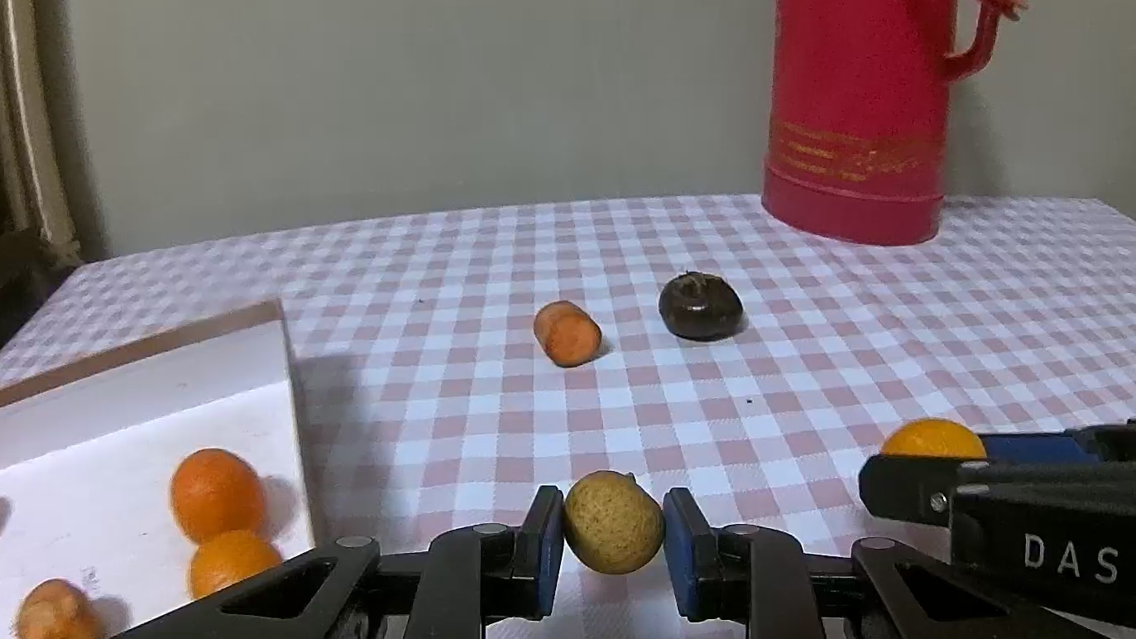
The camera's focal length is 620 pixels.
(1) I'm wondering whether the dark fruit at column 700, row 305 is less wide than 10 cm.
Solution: Yes.
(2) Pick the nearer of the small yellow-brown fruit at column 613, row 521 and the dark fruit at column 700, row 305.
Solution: The small yellow-brown fruit.
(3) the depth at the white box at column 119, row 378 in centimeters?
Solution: Approx. 23.5 cm.
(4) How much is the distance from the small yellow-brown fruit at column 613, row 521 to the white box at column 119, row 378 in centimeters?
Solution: Approx. 26.7 cm.
